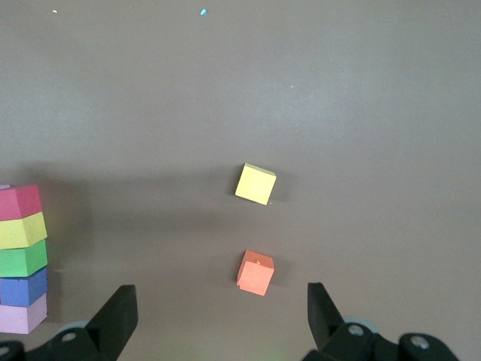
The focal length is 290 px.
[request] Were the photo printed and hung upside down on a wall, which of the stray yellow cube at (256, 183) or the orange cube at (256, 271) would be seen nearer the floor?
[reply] the stray yellow cube
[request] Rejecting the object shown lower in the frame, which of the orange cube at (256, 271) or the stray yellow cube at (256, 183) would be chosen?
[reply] the stray yellow cube
